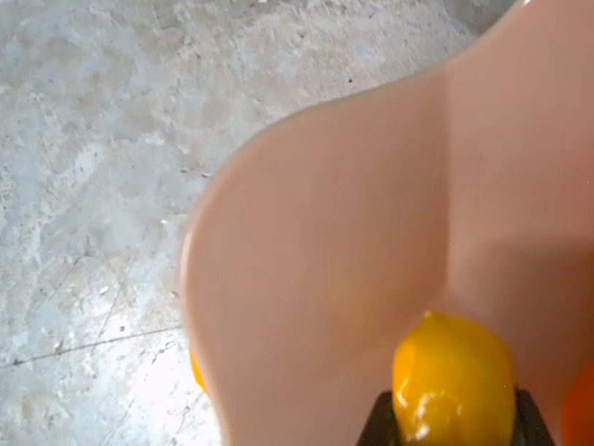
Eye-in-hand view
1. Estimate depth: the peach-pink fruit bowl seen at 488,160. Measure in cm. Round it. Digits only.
9
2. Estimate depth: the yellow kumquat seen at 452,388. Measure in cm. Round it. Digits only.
8
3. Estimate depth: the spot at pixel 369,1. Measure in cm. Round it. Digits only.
14
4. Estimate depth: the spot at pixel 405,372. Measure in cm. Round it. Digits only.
9
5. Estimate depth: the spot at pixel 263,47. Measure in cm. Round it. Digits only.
15
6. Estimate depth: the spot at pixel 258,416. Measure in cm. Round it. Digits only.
9
